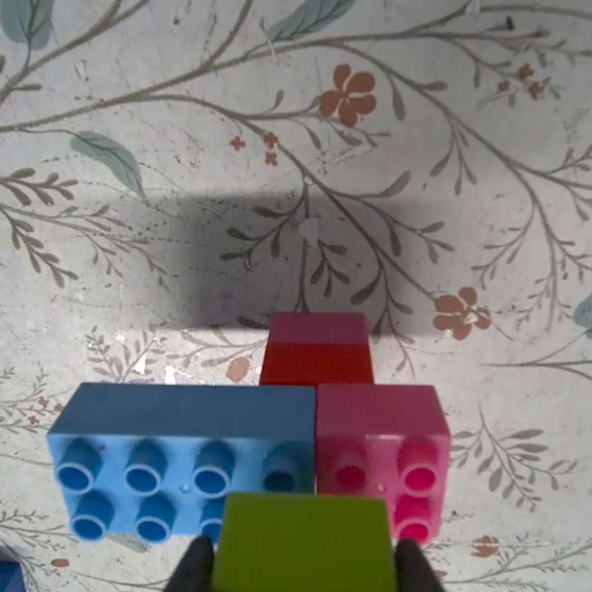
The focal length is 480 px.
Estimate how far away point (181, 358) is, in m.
0.175
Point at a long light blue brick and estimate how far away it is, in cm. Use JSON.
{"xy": [185, 456], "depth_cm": 11.5}
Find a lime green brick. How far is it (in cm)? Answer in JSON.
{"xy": [306, 583], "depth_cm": 8.1}
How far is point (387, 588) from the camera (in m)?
0.081
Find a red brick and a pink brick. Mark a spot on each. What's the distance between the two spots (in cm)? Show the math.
Red brick: pixel (317, 351), depth ~ 14.3 cm
Pink brick: pixel (383, 456), depth ~ 11.3 cm
Gap across the image ~ 2.4 cm
Depth gap = 14.3 - 11.3 = 3.0 cm
Total distance = sqrt(gap across the image**2 + depth gap**2) = sqrt(2.4**2 + 3.0**2) = 3.8 cm
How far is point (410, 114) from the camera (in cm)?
14.0
